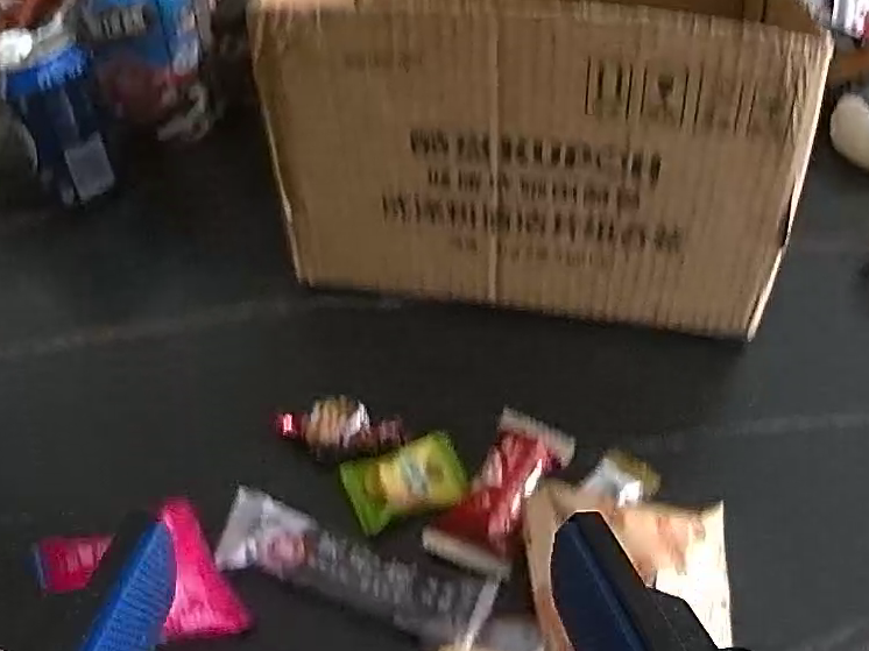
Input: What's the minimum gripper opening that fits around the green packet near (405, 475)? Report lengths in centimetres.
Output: roughly 2.9cm
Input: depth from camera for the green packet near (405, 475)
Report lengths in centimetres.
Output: roughly 27.8cm
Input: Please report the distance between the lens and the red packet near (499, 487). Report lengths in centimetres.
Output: roughly 26.1cm
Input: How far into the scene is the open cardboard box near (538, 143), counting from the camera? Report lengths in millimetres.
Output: roughly 276mm
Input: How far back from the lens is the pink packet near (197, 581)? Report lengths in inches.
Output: roughly 9.9in
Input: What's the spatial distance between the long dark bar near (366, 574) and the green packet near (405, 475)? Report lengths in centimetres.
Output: roughly 4.7cm
